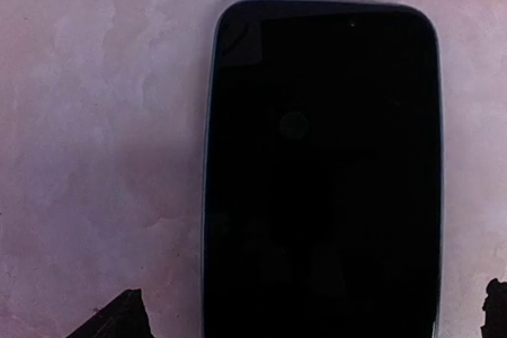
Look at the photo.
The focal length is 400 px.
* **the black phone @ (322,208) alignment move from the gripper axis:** Right by 0.1 inches; up by 0.5 inches
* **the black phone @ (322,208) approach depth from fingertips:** 1.1 inches
